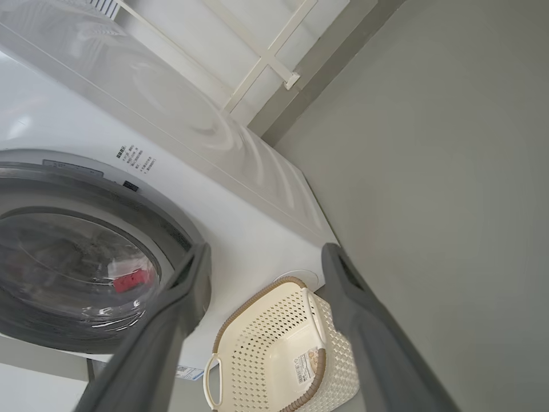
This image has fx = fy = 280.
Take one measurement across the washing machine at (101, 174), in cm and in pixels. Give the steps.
Real size: about 65.4 cm
Endpoints: (58, 349), (135, 40)
Apparent size = sqrt((135 - 58)^2 + (349 - 40)^2) = 318 px
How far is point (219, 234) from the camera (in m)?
0.48
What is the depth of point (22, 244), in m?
0.47
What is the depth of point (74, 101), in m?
0.33
